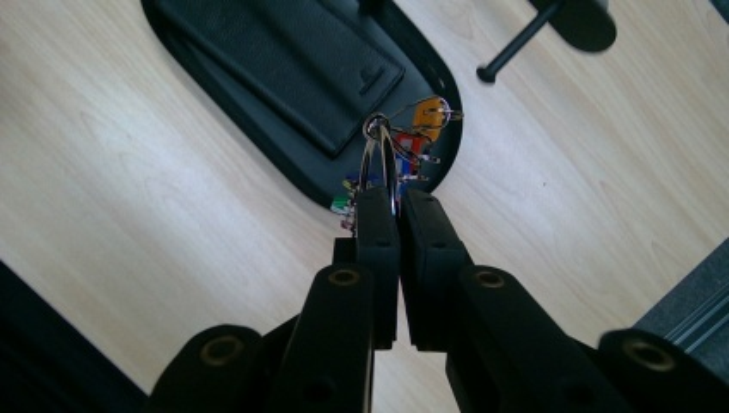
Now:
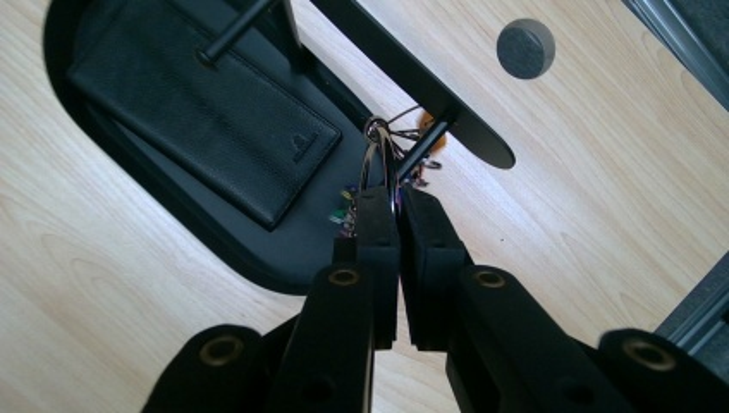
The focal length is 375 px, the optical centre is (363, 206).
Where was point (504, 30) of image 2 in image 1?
out of view
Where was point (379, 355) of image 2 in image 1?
hidden
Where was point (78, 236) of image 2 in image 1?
[152, 156]
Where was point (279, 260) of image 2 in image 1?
[336, 190]
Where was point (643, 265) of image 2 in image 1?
[676, 218]
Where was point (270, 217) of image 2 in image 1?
[333, 146]
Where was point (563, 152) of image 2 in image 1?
[607, 104]
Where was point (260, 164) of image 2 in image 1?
[328, 94]
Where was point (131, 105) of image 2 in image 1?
[212, 33]
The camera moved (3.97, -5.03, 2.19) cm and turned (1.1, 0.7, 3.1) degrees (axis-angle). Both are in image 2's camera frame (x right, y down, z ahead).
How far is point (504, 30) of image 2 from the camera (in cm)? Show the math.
In image 1: out of view, so can't triangulate
Depth by eye ~ 30.5 cm
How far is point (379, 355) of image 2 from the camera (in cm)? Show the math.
In image 1: hidden, so can't triangulate
Depth by eye ~ 31.3 cm
